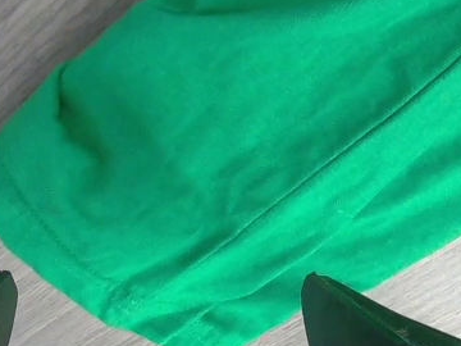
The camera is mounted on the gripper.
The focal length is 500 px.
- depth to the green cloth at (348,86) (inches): 6.1
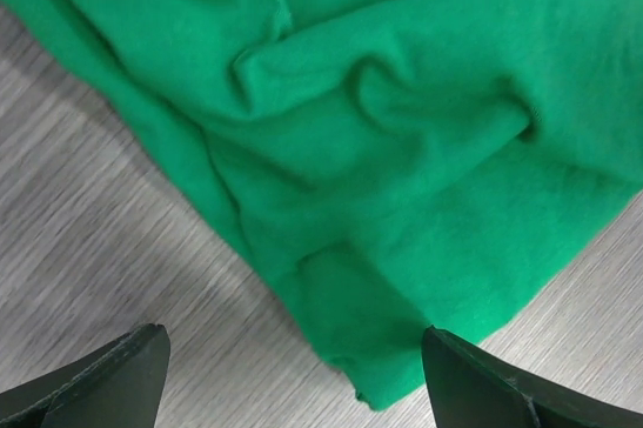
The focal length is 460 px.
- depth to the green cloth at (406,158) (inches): 4.8
